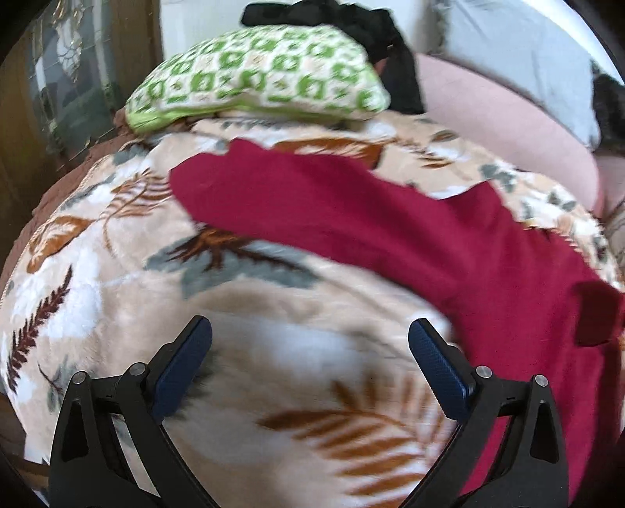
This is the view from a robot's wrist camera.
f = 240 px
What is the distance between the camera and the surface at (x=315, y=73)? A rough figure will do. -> Roughly 12 in
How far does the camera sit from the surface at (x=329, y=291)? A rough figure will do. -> Roughly 7 in
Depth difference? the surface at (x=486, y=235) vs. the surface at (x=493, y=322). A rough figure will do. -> Roughly 2 in
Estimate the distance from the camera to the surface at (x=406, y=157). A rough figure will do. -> Roughly 12 in
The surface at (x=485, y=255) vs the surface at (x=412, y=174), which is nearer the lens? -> The surface at (x=485, y=255)
